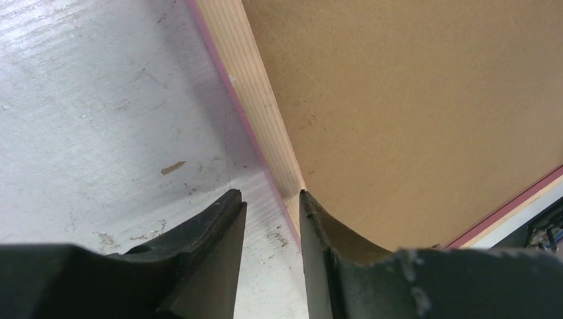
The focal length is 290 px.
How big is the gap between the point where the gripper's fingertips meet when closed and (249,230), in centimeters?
4.7

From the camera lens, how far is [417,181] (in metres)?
0.231

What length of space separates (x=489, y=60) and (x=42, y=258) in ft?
0.830

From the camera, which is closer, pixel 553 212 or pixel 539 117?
pixel 539 117

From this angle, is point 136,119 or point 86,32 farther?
point 136,119

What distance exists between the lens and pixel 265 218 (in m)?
0.186

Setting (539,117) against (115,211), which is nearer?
(115,211)

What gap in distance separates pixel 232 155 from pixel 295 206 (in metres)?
0.053

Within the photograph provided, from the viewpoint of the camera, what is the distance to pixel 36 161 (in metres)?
0.115

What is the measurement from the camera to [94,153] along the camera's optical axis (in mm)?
123

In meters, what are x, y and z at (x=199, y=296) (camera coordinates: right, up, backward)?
(-0.020, -0.033, -0.071)

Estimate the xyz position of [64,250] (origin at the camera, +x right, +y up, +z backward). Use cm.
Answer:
(-2.5, -1.0, -3.3)

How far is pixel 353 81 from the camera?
0.158 m

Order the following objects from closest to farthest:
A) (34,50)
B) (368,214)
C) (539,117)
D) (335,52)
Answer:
(34,50) → (335,52) → (368,214) → (539,117)

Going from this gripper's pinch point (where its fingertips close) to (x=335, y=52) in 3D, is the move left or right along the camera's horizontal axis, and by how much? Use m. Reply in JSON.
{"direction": "right", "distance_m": 0.033}

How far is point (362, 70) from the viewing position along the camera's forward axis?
156mm

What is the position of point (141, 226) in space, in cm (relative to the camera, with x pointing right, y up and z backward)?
(-7.3, -3.3, -15.0)

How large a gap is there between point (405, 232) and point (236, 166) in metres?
0.185

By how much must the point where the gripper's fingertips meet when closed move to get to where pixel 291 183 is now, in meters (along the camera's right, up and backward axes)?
(0.012, 0.005, -0.017)

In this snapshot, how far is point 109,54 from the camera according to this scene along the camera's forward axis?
0.355 feet

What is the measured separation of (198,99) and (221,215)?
0.057m

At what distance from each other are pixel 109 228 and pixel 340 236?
0.119 metres

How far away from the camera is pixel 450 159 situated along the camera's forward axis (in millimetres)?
237

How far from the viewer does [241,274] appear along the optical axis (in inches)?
7.98

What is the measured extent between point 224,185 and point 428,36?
5.68 inches

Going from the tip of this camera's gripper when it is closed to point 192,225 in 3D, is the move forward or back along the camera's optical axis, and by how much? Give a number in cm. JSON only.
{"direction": "back", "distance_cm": 5.6}

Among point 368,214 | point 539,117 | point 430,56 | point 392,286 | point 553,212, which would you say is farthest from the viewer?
point 553,212
